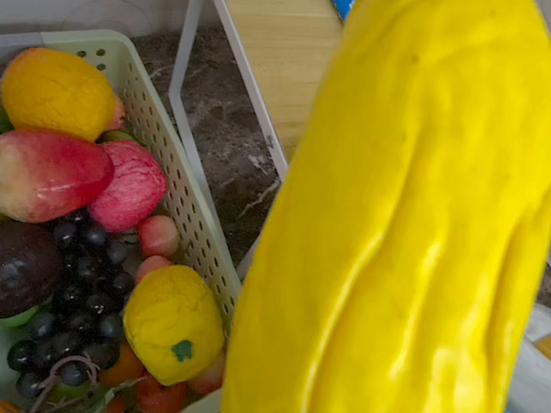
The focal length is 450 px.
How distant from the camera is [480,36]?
60mm

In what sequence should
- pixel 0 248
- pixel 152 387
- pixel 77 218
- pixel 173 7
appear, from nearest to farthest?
1. pixel 0 248
2. pixel 152 387
3. pixel 77 218
4. pixel 173 7

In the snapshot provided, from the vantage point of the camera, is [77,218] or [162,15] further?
[162,15]

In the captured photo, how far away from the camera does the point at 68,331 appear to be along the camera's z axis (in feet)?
1.015

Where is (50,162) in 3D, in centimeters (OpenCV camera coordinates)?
(-14.6, -2.7, 31.2)

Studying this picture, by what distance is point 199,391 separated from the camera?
337 millimetres

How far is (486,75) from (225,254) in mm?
286

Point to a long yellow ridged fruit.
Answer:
(394, 282)

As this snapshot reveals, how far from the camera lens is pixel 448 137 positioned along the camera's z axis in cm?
5.9

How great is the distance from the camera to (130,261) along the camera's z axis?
0.374 meters

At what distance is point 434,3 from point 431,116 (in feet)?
0.052

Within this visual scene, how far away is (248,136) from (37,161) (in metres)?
0.228

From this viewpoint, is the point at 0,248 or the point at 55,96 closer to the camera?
the point at 0,248

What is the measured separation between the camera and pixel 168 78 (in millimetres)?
494

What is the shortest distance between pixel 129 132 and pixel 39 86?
0.101m

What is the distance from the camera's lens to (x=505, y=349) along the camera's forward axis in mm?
64

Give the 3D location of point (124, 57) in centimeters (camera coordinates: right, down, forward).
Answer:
(-12.7, -12.0, 39.8)

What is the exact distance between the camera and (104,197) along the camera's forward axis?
1.146 ft
